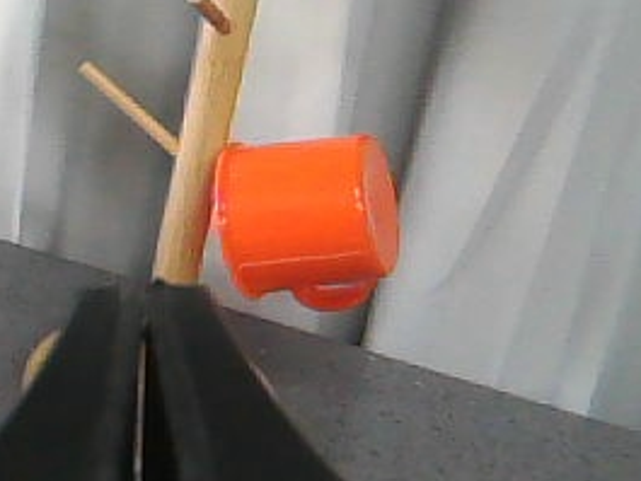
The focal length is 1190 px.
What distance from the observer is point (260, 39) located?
669mm

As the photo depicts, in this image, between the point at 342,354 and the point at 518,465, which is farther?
the point at 342,354

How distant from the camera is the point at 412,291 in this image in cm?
71.1

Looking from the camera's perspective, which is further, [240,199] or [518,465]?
[518,465]

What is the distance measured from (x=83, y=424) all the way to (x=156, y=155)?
65.3cm

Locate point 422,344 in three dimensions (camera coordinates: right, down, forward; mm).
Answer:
(57, 59, 724)

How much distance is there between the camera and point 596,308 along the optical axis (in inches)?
27.62

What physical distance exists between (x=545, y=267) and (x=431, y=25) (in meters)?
0.145

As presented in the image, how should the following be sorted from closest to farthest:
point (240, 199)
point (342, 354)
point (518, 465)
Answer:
point (240, 199) → point (518, 465) → point (342, 354)

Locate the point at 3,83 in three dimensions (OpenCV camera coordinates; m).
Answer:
(-0.192, -0.094, 0.704)

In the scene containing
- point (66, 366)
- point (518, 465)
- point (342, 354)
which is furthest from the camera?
point (342, 354)

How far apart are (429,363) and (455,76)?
173mm

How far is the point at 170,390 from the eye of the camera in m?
0.091

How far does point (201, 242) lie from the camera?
602mm

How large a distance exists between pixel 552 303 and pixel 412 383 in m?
0.089

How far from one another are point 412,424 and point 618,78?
21.0cm

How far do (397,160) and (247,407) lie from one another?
2.040 ft

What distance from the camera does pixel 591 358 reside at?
71.4 cm

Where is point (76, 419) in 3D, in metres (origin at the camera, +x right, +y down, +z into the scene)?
(-0.018, 0.013, 0.087)

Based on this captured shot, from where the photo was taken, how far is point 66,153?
731 mm

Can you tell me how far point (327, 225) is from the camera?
54.6 cm

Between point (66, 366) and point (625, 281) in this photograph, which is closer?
point (66, 366)

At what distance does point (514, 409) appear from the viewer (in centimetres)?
70.8
